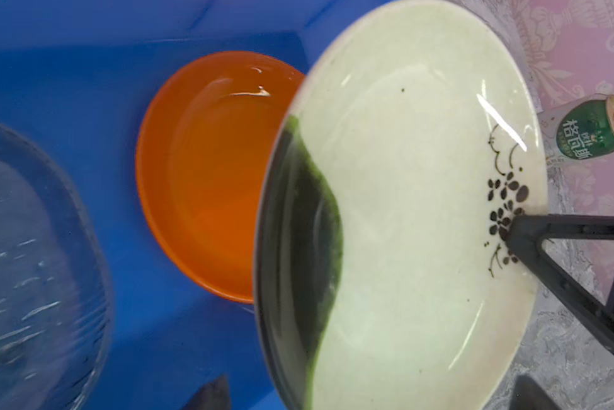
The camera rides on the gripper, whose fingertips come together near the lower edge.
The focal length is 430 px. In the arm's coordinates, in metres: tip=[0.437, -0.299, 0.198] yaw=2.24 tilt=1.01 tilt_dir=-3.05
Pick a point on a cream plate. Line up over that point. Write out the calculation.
Cream plate: at (393, 289)
Spot straight below the gripper: (298, 387)
Offset right in the image ≈ 0.047 m
Offset up in the image ≈ 0.025 m
Image right, in the arm's axes = (cos(yaw), sin(yaw)) = (cos(2.24), sin(2.24)) = (-0.620, 0.784)
Image up, in the arm's axes = (-sin(yaw), cos(yaw)) = (-0.784, -0.620)
Move = offset right × image right + offset up × image up = 0.047 × (-0.620, 0.784) + 0.025 × (-0.784, -0.620) = (-0.049, 0.021) m
Goal = tip + move = (0.437, -0.299) + (-0.049, 0.021) = (0.388, -0.278) m
Length of the move = √((-0.049)² + 0.021²) = 0.053 m
Lined up before moving (within 0.02 m)? 0.053 ≥ 0.02, so no
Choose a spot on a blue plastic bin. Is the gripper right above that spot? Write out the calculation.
Blue plastic bin: at (28, 11)
Spot straight below the gripper: (298, 387)
Offset right in the image ≈ -0.077 m
Offset up in the image ≈ 0.136 m
Image right, in the arm's axes = (cos(yaw), sin(yaw)) = (cos(2.24), sin(2.24)) = (-0.620, 0.784)
Image up, in the arm's axes = (-sin(yaw), cos(yaw)) = (-0.784, -0.620)
Move = offset right × image right + offset up × image up = -0.077 × (-0.620, 0.784) + 0.136 × (-0.784, -0.620) = (-0.059, -0.145) m
Goal = tip + move = (0.437, -0.299) + (-0.059, -0.145) = (0.378, -0.444) m
Length of the move = √((-0.059)² + (-0.145)²) = 0.157 m
Lined up (within 0.02 m)? 0.157 ≥ 0.02, so no
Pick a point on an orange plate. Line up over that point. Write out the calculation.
Orange plate: at (213, 121)
Spot straight below the gripper: (298, 387)
Offset right in the image ≈ 0.019 m, after correcting for the viewing angle (in raw pixels, the point is left of the landing spot)
Offset up in the image ≈ 0.122 m
Image right, in the arm's axes = (cos(yaw), sin(yaw)) = (cos(2.24), sin(2.24)) = (-0.620, 0.784)
Image up, in the arm's axes = (-sin(yaw), cos(yaw)) = (-0.784, -0.620)
Move = offset right × image right + offset up × image up = 0.019 × (-0.620, 0.784) + 0.122 × (-0.784, -0.620) = (-0.107, -0.061) m
Goal = tip + move = (0.437, -0.299) + (-0.107, -0.061) = (0.330, -0.360) m
Length of the move = √((-0.107)² + (-0.061)²) = 0.123 m
Lined up before moving (within 0.02 m)? 0.123 ≥ 0.02, so no
